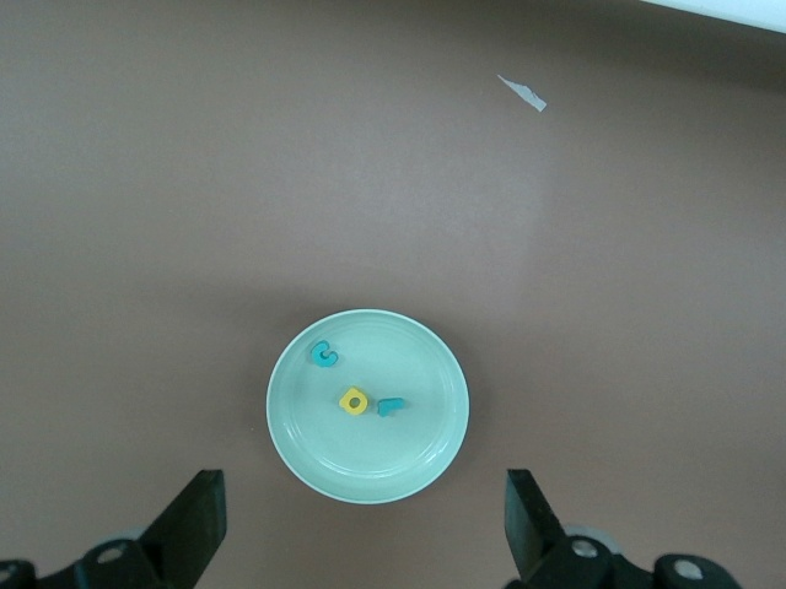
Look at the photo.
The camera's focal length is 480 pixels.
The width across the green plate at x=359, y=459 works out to 8 inches.
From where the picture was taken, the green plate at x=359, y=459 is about 19 inches away.
